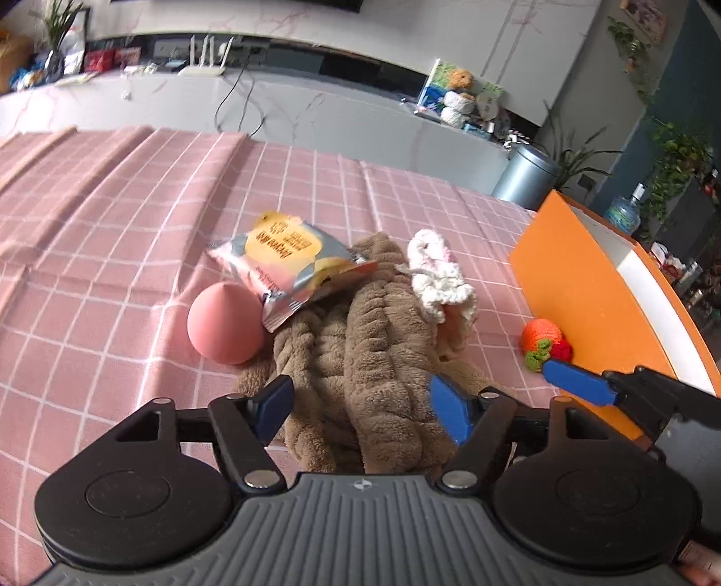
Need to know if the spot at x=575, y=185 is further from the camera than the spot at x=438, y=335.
Yes

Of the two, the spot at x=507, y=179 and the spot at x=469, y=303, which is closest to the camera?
The nearer one is the spot at x=469, y=303.

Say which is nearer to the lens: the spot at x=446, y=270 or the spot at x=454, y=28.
The spot at x=446, y=270 sits closer.

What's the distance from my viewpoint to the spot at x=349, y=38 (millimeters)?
Roughly 1209 mm.

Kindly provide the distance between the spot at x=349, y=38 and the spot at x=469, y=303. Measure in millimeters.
I'd say 1571 mm.

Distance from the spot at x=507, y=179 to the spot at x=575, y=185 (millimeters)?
It comes to 965 mm.

